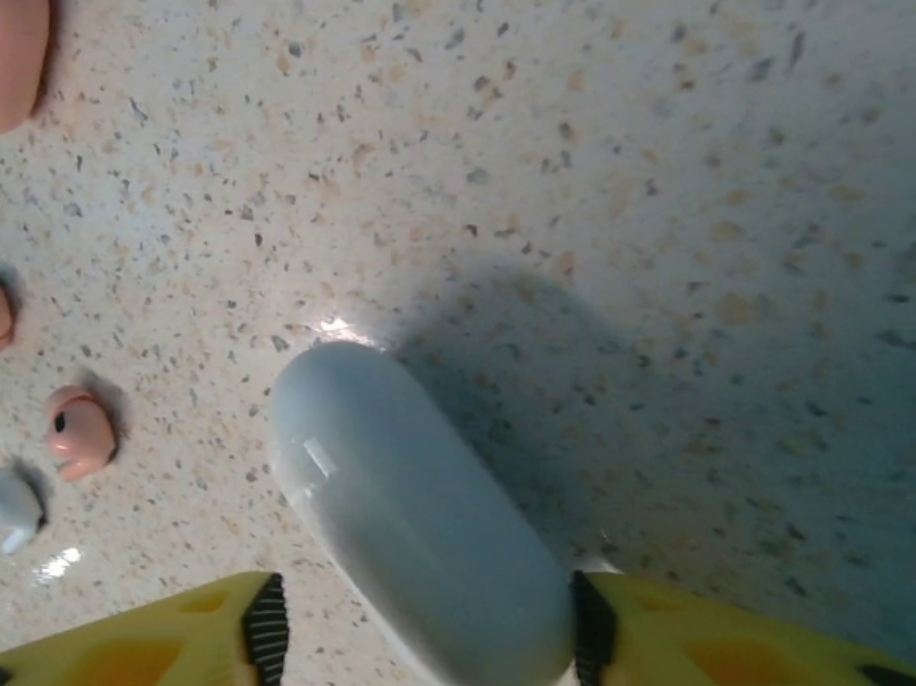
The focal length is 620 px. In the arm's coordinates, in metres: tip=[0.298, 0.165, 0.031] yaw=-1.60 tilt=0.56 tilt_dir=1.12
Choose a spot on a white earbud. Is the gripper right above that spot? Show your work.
White earbud: pixel (10, 505)
Spot straight below the gripper: (427, 602)
Gap right in the picture ~ -0.155 m
Gap up in the picture ~ -0.027 m, after correcting for the viewing angle (in raw pixels, the point is above the landing spot)
Picture right, in the arm's axes = (cos(yaw), sin(yaw)) = (cos(-1.60), sin(-1.60)) = (-0.029, -1.000)
Picture up, in the arm's axes = (-sin(yaw), cos(yaw)) = (1.000, -0.029)
Move = gap right * picture right + gap up * picture up = -0.155 * (-0.029, -1.000) + (-0.027) * (1.000, -0.029) = (-0.023, 0.156) m
Target = tip + move = (0.298, 0.165) + (-0.023, 0.156) = (0.275, 0.321) m
Distance to move = sqrt((-0.023)**2 + 0.156**2) = 0.158 m
Lined up (within 0.02 m)? 0.158 >= 0.02, so no
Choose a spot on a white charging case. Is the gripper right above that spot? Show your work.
White charging case: pixel (416, 525)
Spot straight below the gripper: (427, 602)
Gap right in the picture ~ 0.003 m
Gap up in the picture ~ 0.016 m
Picture right, in the arm's axes = (cos(yaw), sin(yaw)) = (cos(-1.60), sin(-1.60)) = (-0.029, -1.000)
Picture up, in the arm's axes = (-sin(yaw), cos(yaw)) = (1.000, -0.029)
Move = gap right * picture right + gap up * picture up = 0.003 * (-0.029, -1.000) + 0.016 * (1.000, -0.029) = (0.016, -0.003) m
Target = tip + move = (0.298, 0.165) + (0.016, -0.003) = (0.314, 0.162) m
Distance to move = sqrt(0.016**2 + (-0.003)**2) = 0.016 m
Lined up (within 0.02 m)? 0.016 < 0.02, so yes
